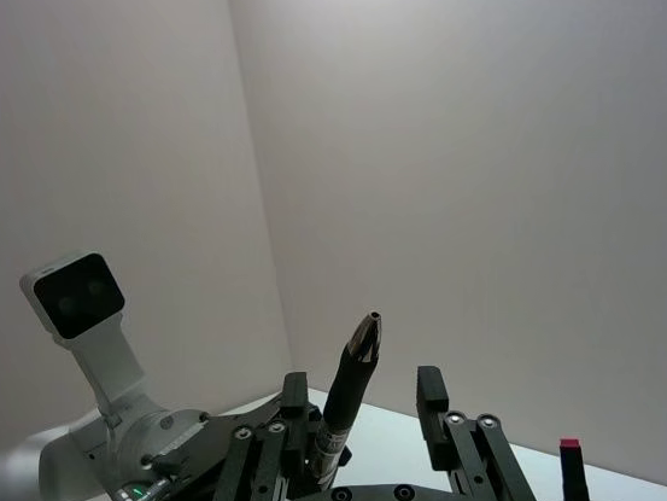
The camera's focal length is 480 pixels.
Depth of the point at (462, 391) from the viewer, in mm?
669

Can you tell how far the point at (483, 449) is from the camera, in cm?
13.8

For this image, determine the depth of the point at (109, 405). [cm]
31.5

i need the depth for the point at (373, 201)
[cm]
74.9

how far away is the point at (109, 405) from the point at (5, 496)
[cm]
10.9

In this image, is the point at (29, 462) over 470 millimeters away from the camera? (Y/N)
N

